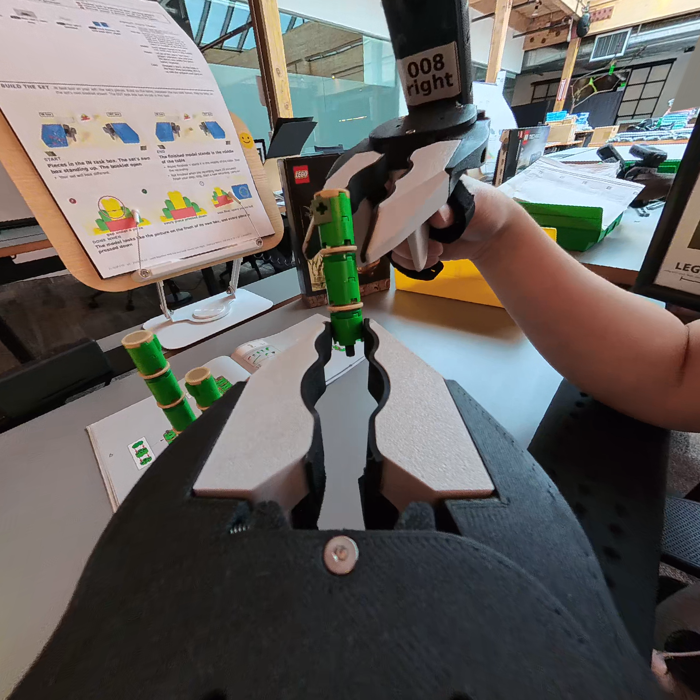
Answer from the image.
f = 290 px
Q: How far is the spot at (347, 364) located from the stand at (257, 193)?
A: 36.4 cm or so.
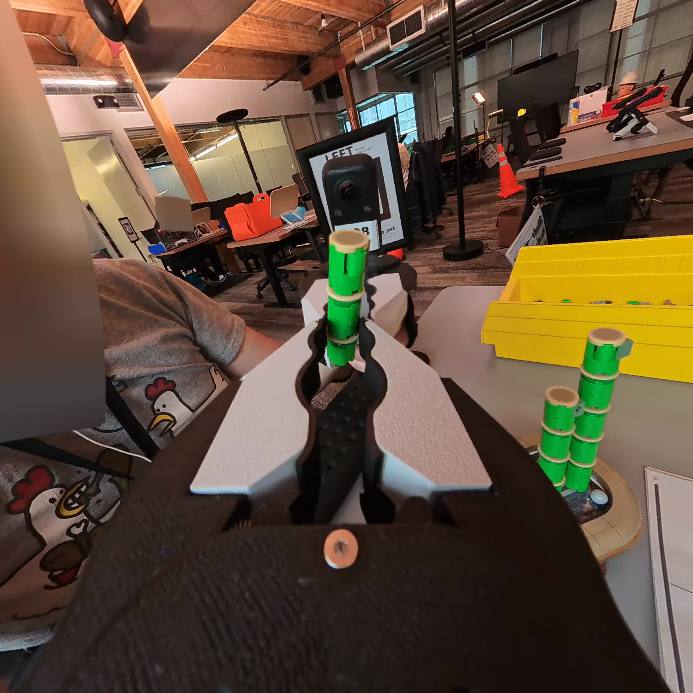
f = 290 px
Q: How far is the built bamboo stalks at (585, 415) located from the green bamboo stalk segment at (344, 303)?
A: 17.3 cm or so.
